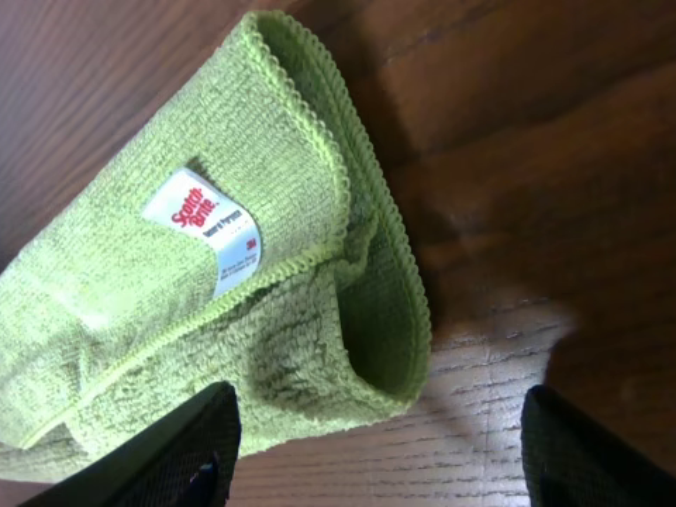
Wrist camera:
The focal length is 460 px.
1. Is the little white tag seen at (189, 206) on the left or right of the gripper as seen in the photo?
Left.
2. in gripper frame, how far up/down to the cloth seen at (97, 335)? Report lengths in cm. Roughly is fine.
3 cm down.
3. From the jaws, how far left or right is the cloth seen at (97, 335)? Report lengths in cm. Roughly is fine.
11 cm to the left.
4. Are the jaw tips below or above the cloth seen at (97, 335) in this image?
Below.
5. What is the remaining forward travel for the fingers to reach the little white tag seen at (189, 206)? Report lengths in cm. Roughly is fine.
About 4 cm.
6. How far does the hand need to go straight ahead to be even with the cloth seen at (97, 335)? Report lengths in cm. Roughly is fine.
About 7 cm.
